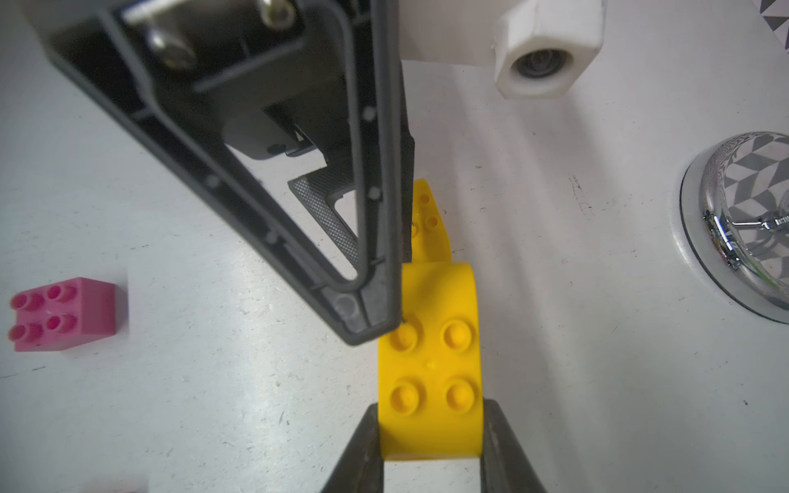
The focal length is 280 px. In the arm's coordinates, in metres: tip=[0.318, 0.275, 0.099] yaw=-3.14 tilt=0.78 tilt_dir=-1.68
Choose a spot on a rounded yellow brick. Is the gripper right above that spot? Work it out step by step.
Rounded yellow brick: pixel (431, 371)
Going straight down, the gripper lands at: (421, 414)
Gap right in the picture ~ 0.000 m
Gap up in the picture ~ 0.014 m
Picture right, in the arm's axes = (cos(yaw), sin(yaw)) = (cos(-3.14), sin(-3.14)) = (-1.000, -0.002)
Picture up, in the arm's axes = (-sin(yaw), cos(yaw)) = (0.002, -1.000)
Move = gap right * picture right + gap up * picture up = 0.000 * (-1.000, -0.002) + 0.014 * (0.002, -1.000) = (0.000, -0.014) m
New position = tip + move = (0.318, 0.275) + (0.000, -0.014) = (0.318, 0.261) m
Length of the move = sqrt(0.000**2 + (-0.014)**2) = 0.014 m
Lined up (within 0.02 m)? 0.014 < 0.02, so yes
